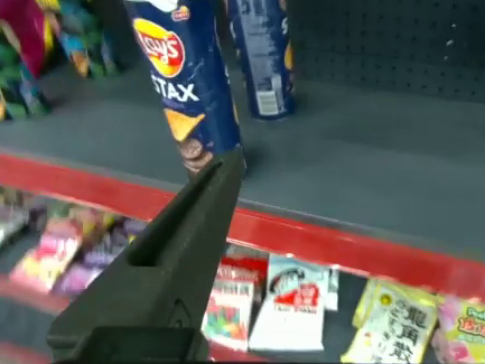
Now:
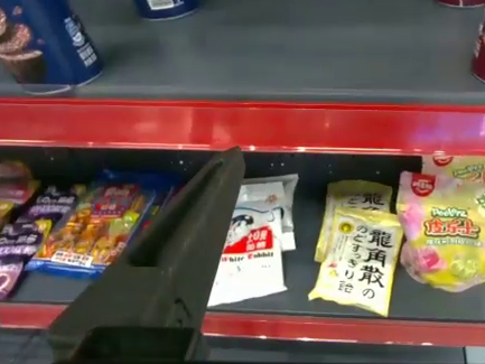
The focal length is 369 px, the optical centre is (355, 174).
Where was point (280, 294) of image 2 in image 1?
[317, 352]
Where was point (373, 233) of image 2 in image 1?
[410, 310]
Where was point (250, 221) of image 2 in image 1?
[301, 276]
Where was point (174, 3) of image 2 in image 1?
[278, 110]
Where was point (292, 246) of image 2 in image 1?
[334, 308]
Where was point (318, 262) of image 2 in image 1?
[355, 327]
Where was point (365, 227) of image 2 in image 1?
[403, 303]
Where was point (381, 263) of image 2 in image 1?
[412, 342]
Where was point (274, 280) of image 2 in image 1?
[314, 337]
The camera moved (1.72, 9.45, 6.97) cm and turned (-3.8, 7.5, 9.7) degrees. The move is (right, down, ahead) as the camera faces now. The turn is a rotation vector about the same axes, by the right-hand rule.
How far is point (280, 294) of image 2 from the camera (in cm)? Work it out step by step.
In image 1: (317, 352)
Lens distortion: small
Without the rotation = (317, 352) rotated by (3.8, -7.5, -9.7) degrees = (298, 333)
Parallax in y = 333 - 294 = 39 px
Pixels from centre = 333 - 174 = 159 px
Depth = (focal length · move down - pixels from centre · move ahead) / parallax = (369 · 9.45 - 159 · 6.97) / 39 = (3487.05 - 1108.23) / 39 = 2378.82 / 39 = 61.0 cm
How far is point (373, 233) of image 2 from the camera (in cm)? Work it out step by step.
In image 1: (410, 310)
Lens distortion: small
Without the rotation = (410, 310) rotated by (3.8, -7.5, -9.7) degrees = (380, 274)
Parallax in y = 274 - 233 = 41 px
Pixels from centre = 274 - 174 = 100 px
Depth = (focal length · move down - pixels from centre · move ahead) / parallax = (369 · 9.45 - 100 · 6.97) / 41 = (3487.05 - 697) / 41 = 2790.05 / 41 = 68.1 cm
